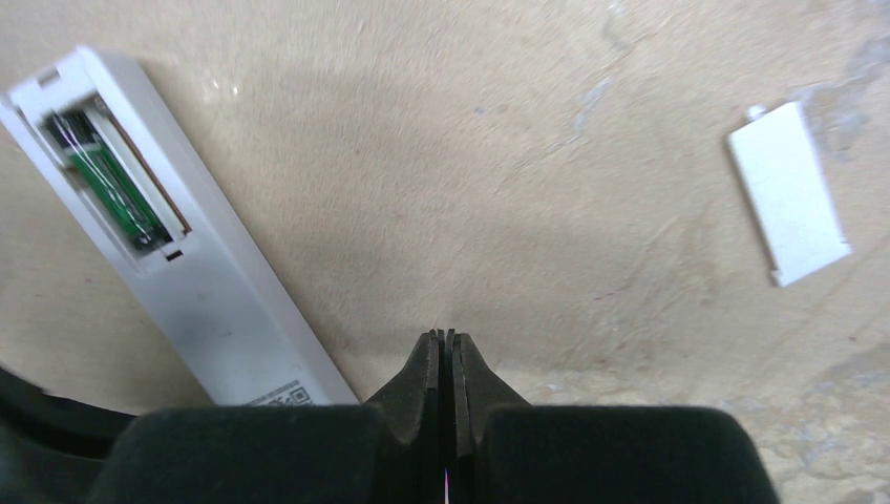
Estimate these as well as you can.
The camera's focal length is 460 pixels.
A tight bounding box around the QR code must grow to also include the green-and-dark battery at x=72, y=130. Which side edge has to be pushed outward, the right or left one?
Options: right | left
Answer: left
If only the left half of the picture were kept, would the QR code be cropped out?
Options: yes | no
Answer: no
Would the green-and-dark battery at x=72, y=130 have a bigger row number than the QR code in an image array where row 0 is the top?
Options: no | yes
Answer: no
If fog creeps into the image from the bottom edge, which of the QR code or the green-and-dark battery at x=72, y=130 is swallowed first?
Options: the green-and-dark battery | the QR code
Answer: the QR code
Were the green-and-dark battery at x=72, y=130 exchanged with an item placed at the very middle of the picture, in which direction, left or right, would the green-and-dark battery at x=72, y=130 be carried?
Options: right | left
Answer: right
